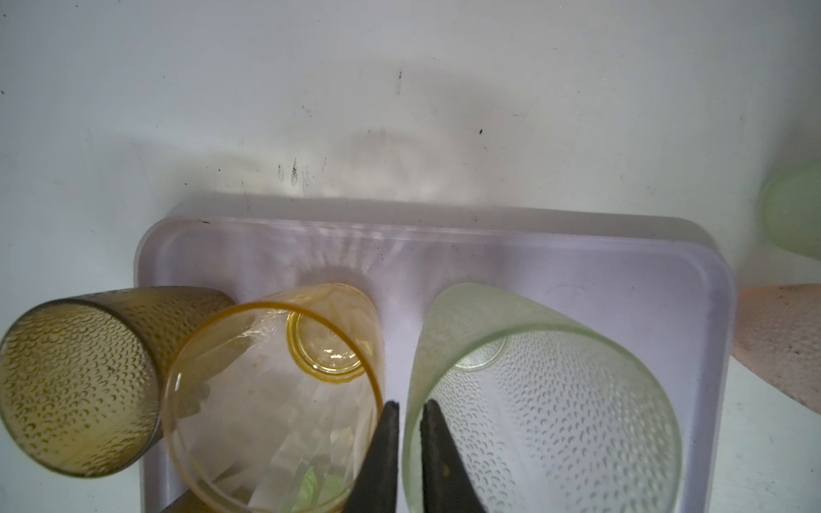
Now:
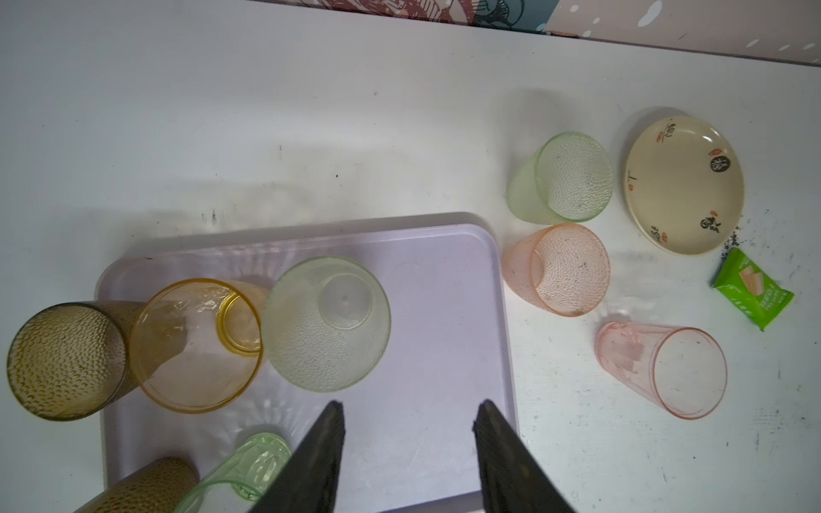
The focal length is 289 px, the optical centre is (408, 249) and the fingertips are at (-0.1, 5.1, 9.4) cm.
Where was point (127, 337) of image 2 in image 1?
[162, 371]
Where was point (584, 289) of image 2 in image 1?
out of view
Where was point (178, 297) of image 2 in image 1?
[238, 317]
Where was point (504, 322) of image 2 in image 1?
[716, 406]
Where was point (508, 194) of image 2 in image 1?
[764, 200]
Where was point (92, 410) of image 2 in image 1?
[119, 462]
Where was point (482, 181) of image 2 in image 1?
[721, 172]
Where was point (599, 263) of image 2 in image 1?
out of view
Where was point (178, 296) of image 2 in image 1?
[239, 316]
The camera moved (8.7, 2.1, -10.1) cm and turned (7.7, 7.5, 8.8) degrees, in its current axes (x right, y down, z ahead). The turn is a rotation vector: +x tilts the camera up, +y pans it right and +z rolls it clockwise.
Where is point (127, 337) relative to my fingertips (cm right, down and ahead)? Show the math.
Same point in image 1: (162, 371)
Lens distortion: small
Corrected for the turn = (162, 371) rotated by (-7.7, -7.5, -8.8) degrees = (93, 491)
Shift in y = 491 - 337 = 154 px
Pixels from centre = 491 - 249 = 242 px
Depth = (focal length × move down - pixels from centre × move ahead) / shift = (289 × 2.1 - 242 × (-10.1)) / 154 = (606.9 - (-2444.2)) / 154 = 3051.1 / 154 = 19.8 cm
Right of the camera ≈ -19.3 cm
Down from the camera ≈ 5.7 cm
From the fingertips = (right, down, depth) - fingertips = (-19.3, 5.7, 19.8) - (-0.1, 5.1, 9.4) = (-19.2, 0.6, 10.4) cm
Would closing now pinch that exact spot? no
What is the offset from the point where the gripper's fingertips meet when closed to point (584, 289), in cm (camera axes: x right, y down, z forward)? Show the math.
Same point in image 1: out of view, so can't triangulate
Estimated depth ≈ 26.3 cm
Right of the camera ≈ 16.0 cm
Down from the camera ≈ 3.4 cm
From the fingertips = (right, down, depth) - fingertips = (16.0, 3.4, 26.3) - (-0.1, 5.1, 9.4) = (16.1, -1.7, 16.9) cm
Would closing now pinch that exact spot? no
